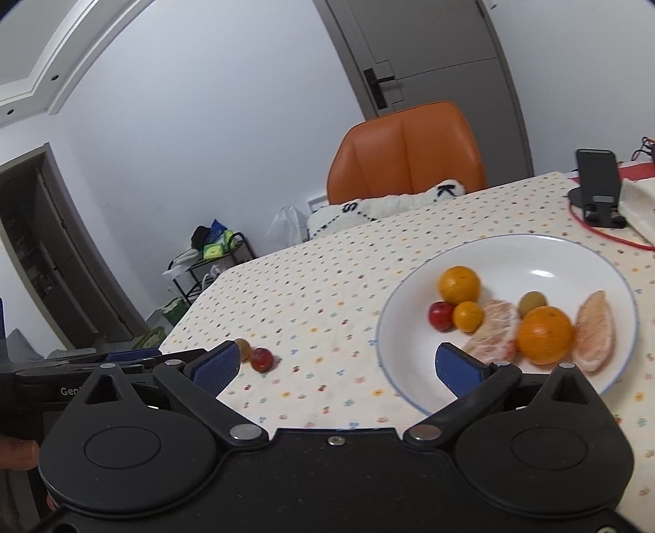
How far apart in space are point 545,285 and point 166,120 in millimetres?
2172

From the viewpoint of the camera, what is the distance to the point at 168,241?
2112 mm

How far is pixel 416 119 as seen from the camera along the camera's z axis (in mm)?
731

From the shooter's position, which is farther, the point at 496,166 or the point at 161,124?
the point at 161,124

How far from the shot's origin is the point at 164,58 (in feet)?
4.563

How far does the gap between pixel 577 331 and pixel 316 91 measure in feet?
5.541

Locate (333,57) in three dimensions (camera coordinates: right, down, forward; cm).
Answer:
(-1.8, -114.8, 135.3)

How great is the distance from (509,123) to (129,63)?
2503mm

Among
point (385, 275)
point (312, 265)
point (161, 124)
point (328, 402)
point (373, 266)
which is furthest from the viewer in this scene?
point (161, 124)

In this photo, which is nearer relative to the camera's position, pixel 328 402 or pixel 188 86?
pixel 328 402

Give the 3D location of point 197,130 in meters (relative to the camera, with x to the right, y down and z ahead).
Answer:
(-0.889, -0.889, 1.650)

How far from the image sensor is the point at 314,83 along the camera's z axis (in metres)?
1.447

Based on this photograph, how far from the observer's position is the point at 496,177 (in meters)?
1.545

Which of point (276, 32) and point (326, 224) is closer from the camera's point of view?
point (326, 224)

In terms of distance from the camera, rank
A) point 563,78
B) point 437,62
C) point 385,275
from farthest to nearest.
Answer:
1. point 437,62
2. point 563,78
3. point 385,275

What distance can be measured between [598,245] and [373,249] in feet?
1.017

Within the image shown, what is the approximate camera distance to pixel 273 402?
0.260 m

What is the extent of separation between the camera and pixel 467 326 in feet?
0.740

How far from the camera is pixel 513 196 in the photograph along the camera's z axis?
407mm

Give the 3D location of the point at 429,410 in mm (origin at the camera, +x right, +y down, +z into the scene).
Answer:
(53, 80, 159)

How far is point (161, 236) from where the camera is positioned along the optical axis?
2094 mm

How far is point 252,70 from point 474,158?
1457 mm

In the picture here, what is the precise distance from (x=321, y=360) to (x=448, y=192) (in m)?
0.522
